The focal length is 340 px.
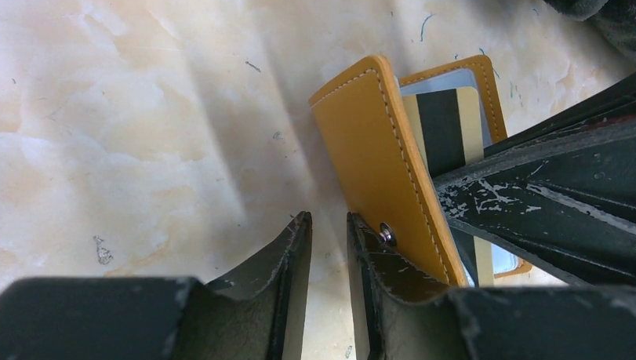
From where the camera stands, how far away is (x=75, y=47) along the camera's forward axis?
4.64 inches

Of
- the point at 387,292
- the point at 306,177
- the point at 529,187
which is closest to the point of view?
the point at 387,292

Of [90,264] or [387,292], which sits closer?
[387,292]

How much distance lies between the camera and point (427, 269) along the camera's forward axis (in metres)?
0.098

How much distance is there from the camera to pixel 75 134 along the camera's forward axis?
118mm

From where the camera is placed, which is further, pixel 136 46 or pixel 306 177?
pixel 306 177

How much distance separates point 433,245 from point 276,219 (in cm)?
7.5

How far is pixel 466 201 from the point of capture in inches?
4.41

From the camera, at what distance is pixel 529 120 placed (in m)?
0.227

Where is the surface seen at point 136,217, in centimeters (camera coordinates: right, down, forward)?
(-6.7, 1.4, 12.6)

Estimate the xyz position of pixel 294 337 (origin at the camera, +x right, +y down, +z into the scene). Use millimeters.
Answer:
(-8, 53, 114)

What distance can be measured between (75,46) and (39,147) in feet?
0.120

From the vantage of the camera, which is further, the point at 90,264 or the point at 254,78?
the point at 254,78

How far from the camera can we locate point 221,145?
139mm

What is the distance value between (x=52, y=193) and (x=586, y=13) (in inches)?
10.37

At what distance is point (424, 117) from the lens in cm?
11.2

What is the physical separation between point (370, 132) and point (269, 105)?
60 mm

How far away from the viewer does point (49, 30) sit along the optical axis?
115mm

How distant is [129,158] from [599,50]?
13.65 inches

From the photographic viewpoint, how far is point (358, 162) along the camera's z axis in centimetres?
12.1

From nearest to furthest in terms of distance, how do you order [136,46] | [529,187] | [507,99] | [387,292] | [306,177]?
[387,292] < [529,187] < [136,46] < [306,177] < [507,99]

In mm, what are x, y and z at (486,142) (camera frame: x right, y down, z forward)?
(75, -17, 147)

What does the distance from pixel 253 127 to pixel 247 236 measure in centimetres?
4.6
